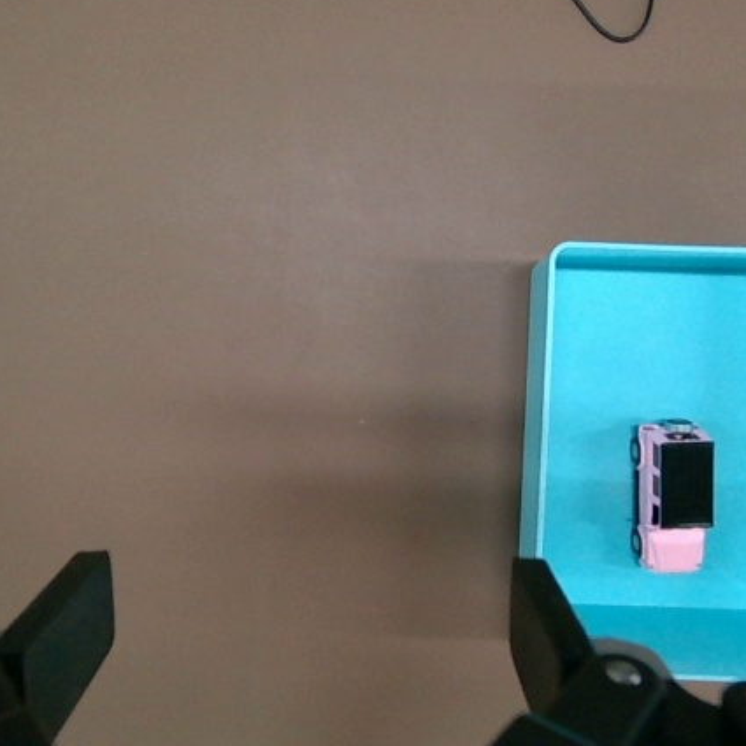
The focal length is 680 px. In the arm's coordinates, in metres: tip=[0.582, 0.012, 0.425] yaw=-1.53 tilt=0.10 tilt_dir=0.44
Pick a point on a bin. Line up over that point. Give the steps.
Bin: at (710, 253)
Where the gripper would land: (365, 384)
Offset right in the image ≈ 0.245 m
Offset up in the image ≈ 0.101 m
Image right, in the arm's axes = (cos(yaw), sin(yaw)) = (cos(-1.53), sin(-1.53)) = (0.041, -0.999)
Image up, in the arm's axes = (-sin(yaw), cos(yaw)) = (0.999, 0.041)
Move = offset right · image right + offset up · image up = 0.245 · (0.041, -0.999) + 0.101 · (0.999, 0.041) = (0.111, -0.241) m
Goal = tip + move = (0.582, 0.012) + (0.111, -0.241) = (0.693, -0.229) m
Distance to move = √(0.111² + (-0.241)²) = 0.265 m
Lined up before the move (within 0.02 m)? 0.265 ≥ 0.02, so no
